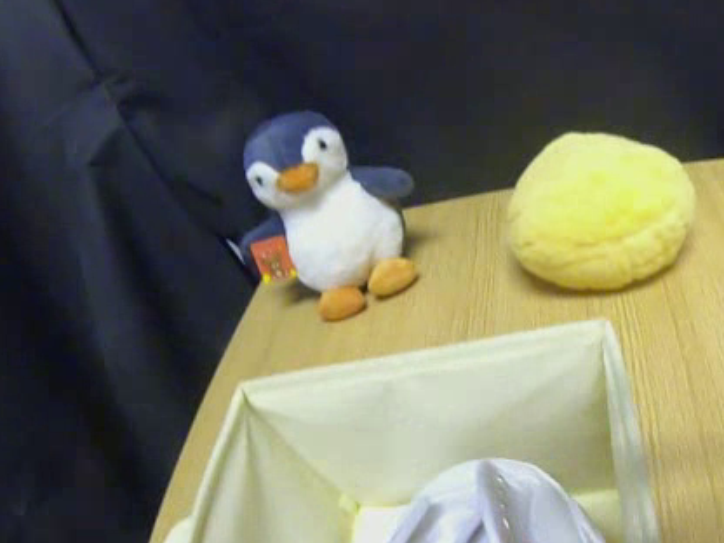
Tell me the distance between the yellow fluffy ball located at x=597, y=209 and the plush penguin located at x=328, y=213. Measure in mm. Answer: 248mm
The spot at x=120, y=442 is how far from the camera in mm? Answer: 872mm
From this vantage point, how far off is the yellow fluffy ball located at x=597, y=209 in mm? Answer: 405mm
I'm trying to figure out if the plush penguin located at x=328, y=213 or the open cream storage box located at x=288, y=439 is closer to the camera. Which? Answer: the open cream storage box
